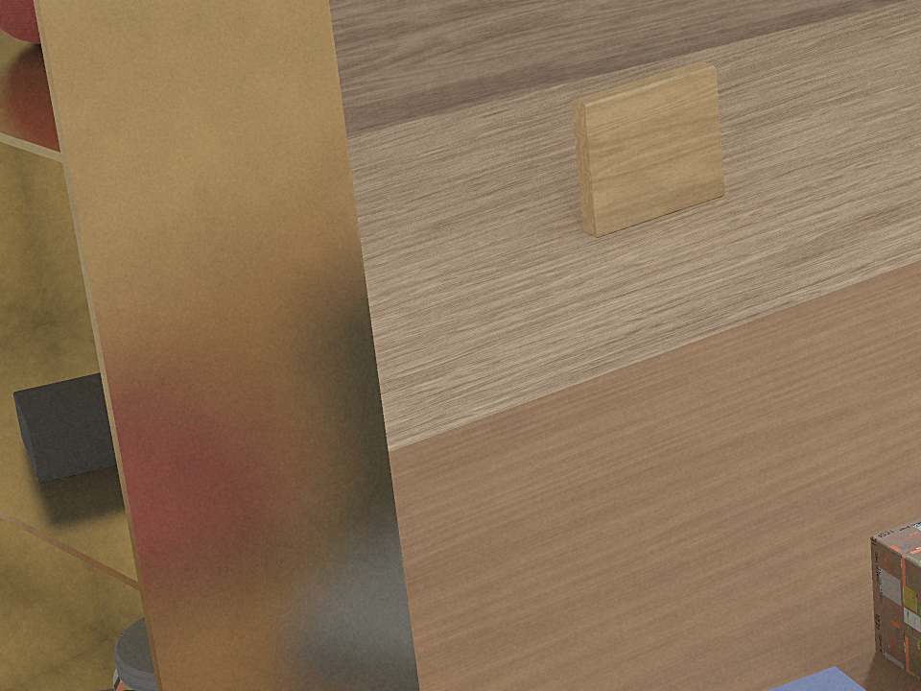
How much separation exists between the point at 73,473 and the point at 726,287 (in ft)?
8.960

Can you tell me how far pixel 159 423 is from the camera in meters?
1.262

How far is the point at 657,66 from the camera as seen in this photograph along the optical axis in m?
5.095

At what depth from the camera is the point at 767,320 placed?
206.6 cm

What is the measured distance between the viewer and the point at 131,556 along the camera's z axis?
131.1cm

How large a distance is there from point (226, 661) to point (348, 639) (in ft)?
0.271

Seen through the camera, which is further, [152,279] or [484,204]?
[484,204]

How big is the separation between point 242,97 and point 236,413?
0.161 meters

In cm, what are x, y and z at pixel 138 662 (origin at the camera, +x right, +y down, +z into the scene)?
(-17.7, 17.5, 141.2)

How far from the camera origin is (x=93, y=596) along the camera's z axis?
1681 mm

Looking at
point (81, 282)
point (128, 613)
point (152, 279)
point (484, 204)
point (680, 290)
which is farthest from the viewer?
point (484, 204)

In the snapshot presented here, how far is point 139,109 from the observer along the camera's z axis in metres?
1.209

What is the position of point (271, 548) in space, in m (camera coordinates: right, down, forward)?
(-0.098, 0.105, 1.331)

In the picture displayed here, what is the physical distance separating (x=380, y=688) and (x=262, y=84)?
35.6 cm

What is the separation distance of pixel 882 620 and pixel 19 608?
545mm

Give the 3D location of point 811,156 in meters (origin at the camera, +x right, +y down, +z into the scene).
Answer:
(0.621, -0.334, 4.543)

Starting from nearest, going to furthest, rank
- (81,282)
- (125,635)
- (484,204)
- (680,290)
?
(125,635)
(81,282)
(680,290)
(484,204)

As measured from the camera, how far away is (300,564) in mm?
1348

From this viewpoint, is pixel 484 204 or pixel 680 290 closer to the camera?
pixel 680 290

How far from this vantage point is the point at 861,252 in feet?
13.527

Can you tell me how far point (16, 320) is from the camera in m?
1.589

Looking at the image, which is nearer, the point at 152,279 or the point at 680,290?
the point at 152,279

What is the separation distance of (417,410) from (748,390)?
1834mm
